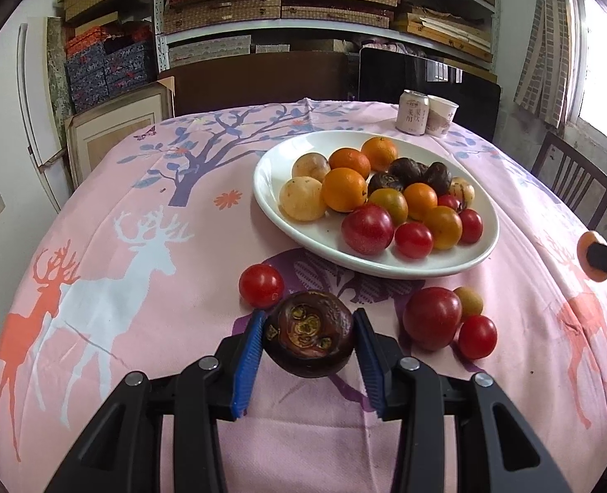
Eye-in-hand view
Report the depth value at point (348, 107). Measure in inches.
Approximately 22.0 inches
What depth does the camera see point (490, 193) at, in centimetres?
Approximately 30.0 centimetres
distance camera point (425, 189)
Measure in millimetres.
Approximately 219 millimetres
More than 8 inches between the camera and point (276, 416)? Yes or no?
No
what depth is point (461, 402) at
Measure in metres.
Approximately 0.059 metres
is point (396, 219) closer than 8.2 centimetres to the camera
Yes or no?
No
